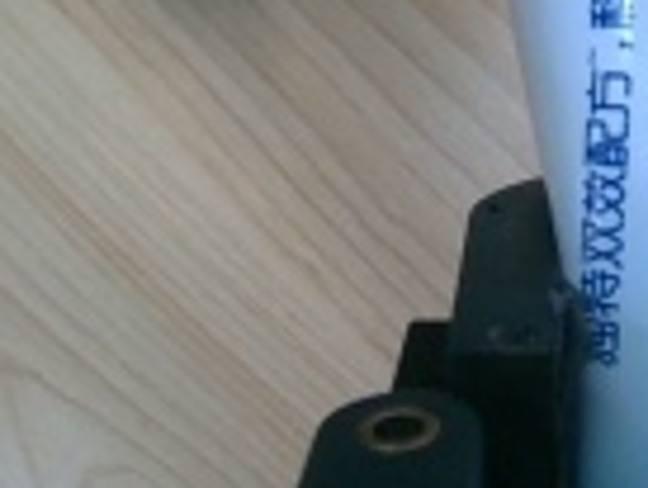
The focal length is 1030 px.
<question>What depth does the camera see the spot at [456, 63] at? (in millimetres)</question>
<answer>About 213 mm.</answer>
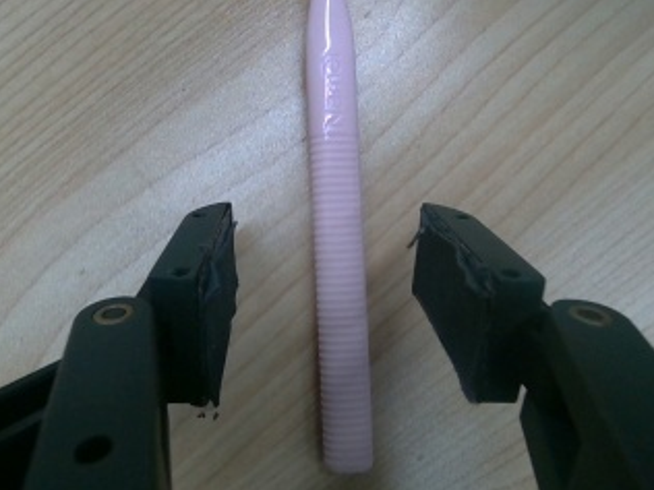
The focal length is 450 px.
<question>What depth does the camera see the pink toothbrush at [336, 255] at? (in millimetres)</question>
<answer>About 114 mm.</answer>
